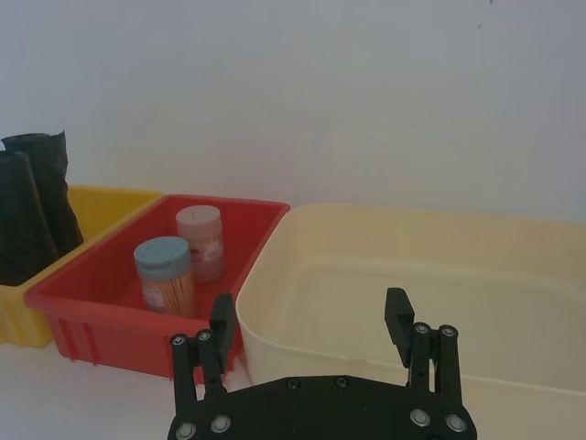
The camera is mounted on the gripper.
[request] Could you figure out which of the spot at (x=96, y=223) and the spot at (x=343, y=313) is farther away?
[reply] That would be the spot at (x=96, y=223).
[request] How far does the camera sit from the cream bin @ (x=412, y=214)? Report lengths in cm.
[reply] Estimated at 43.7 centimetres.
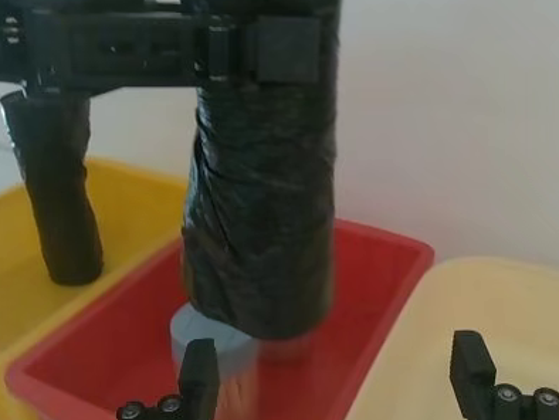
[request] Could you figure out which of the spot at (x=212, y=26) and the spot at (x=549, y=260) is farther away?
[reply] That would be the spot at (x=549, y=260).
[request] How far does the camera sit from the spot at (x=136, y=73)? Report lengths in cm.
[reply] Estimated at 15.9 centimetres.
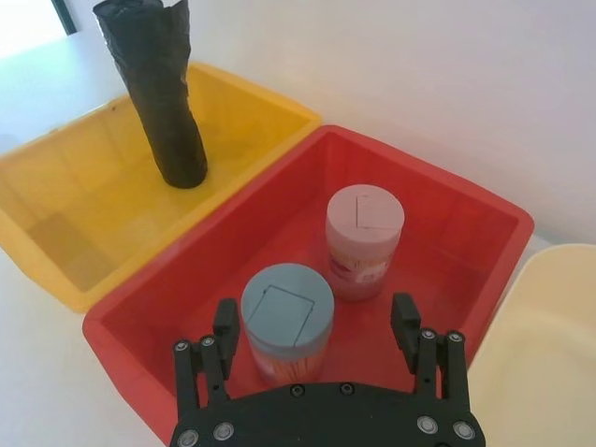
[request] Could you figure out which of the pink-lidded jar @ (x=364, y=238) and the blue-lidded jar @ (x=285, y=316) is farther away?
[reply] That would be the pink-lidded jar.
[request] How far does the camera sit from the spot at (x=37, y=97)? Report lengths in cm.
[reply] Estimated at 47.0 centimetres.
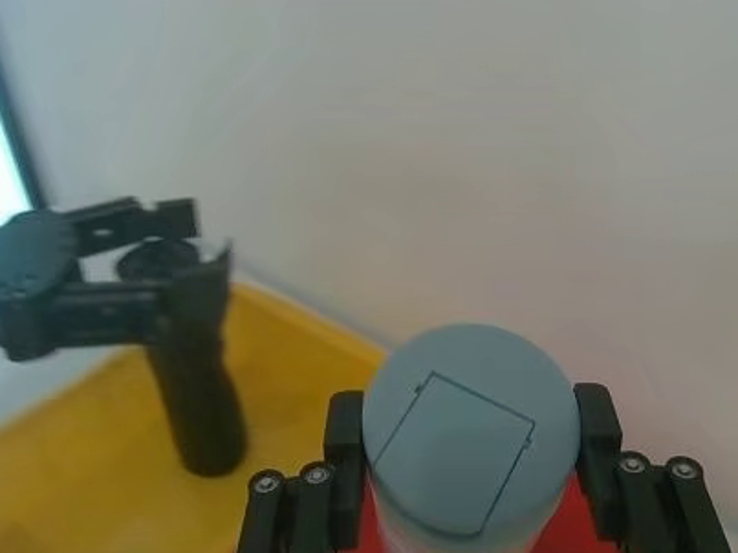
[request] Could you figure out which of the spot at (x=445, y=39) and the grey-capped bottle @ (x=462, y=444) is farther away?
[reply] That would be the spot at (x=445, y=39).
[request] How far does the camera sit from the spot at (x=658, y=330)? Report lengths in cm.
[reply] Estimated at 41.3 centimetres.
